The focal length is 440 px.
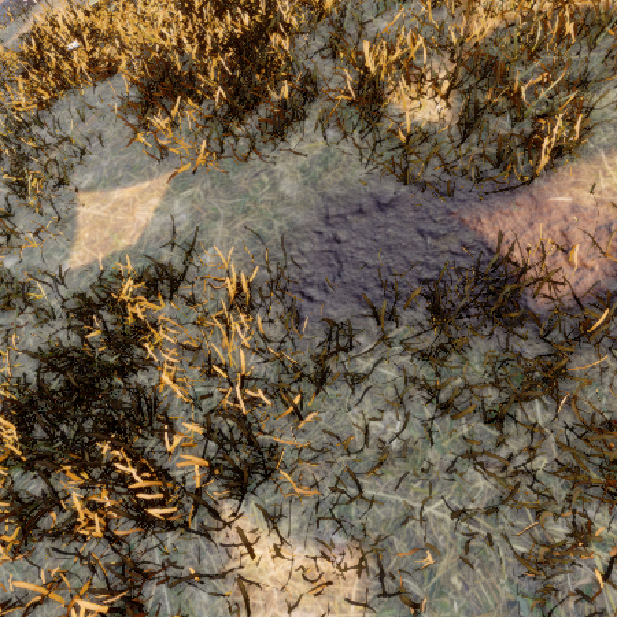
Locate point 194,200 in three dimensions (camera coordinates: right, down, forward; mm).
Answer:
(-1343, -1282, 5049)

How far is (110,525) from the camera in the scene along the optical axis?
12.2 ft

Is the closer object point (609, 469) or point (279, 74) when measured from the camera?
point (609, 469)

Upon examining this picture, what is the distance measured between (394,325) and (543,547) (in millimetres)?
1770

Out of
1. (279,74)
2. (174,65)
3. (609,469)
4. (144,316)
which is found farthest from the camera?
(174,65)

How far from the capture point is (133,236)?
5038mm

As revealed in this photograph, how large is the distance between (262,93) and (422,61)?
2.06 m

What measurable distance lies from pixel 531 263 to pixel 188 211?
3.61m

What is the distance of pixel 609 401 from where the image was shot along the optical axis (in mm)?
3127

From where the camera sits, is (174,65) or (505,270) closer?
(505,270)

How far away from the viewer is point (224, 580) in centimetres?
332

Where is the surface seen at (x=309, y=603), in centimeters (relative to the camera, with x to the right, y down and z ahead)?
(1, 192, 311)

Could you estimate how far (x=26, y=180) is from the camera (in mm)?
5699

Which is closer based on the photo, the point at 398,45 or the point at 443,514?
the point at 443,514

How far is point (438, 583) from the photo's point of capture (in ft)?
9.72

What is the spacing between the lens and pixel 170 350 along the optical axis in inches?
168

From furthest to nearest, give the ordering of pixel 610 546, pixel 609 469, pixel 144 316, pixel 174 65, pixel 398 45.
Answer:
pixel 174 65 → pixel 398 45 → pixel 144 316 → pixel 609 469 → pixel 610 546

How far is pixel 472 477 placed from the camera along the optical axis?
3153mm

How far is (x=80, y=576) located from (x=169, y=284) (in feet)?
8.27

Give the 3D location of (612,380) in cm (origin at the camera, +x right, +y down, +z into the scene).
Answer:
(214, 49, 314)

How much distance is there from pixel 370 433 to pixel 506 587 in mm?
1204

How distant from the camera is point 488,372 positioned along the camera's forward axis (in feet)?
11.2

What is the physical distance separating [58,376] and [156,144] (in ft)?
10.5
